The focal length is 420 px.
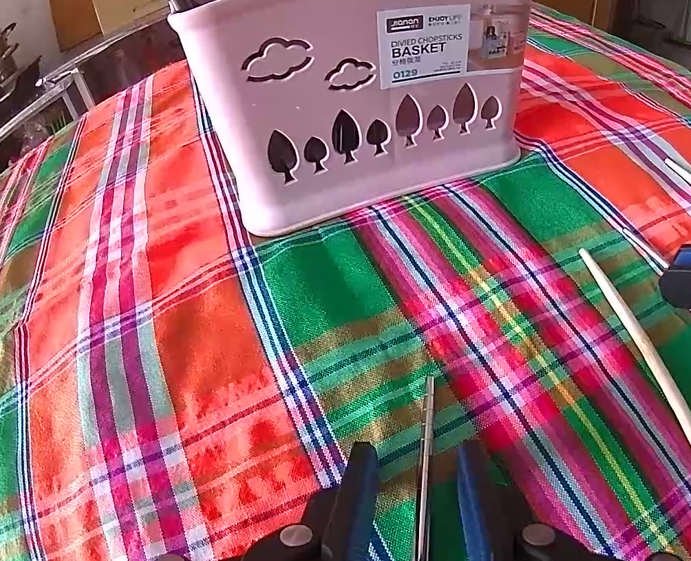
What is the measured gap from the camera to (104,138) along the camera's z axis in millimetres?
333

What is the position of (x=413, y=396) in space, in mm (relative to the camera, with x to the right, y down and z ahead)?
(22, 37, 131)

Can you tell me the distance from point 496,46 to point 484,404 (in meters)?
0.15

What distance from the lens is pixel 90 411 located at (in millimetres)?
147

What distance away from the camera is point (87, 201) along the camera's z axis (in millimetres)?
259

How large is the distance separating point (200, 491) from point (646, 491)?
14.5 cm

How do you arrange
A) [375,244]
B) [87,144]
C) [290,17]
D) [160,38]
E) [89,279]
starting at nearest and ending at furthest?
[290,17], [375,244], [89,279], [87,144], [160,38]

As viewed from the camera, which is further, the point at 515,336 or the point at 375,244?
the point at 375,244

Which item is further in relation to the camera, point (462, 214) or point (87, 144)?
point (87, 144)

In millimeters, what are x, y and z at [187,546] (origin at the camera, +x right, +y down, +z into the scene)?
(-55, 81, 110)

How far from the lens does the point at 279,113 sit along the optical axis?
0.16 meters

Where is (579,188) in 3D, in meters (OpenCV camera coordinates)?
(0.113, -0.049, 0.184)

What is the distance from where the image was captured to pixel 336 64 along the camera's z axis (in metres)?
0.15

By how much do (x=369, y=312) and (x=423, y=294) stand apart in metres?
0.02

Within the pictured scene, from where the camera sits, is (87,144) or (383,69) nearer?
(383,69)

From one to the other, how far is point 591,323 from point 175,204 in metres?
0.21

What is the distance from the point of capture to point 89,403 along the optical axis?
0.492 feet

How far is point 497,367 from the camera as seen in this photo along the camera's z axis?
13.3cm

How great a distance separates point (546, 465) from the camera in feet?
0.35

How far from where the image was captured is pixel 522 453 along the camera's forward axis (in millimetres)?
112

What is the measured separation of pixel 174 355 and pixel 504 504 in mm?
131

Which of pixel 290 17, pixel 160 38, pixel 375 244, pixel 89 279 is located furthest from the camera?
pixel 160 38

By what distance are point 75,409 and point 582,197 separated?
25.1 cm
